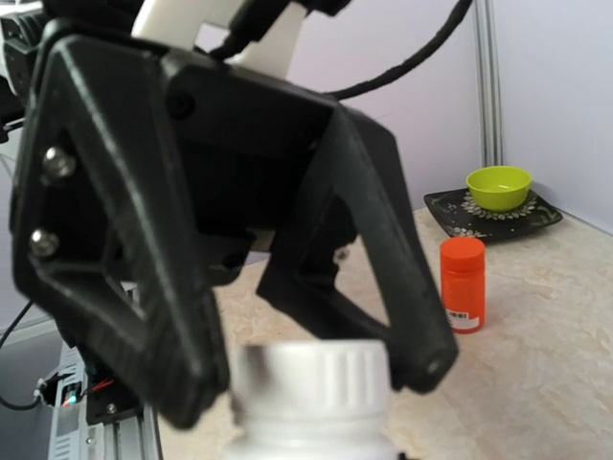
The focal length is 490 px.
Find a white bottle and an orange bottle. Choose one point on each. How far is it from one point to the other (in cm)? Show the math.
White bottle: at (311, 400), depth ≈ 7.4 cm
Orange bottle: at (463, 254), depth ≈ 52.6 cm
Offset across the image ≈ 17.7 cm
Depth offset = 52.6 − 7.4 = 45.2 cm
Distance = √(offset across the image² + depth offset²) = √(17.7² + 45.2²) = 48.5 cm
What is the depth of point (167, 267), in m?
0.072
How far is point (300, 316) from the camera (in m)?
0.147
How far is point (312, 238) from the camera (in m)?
0.145
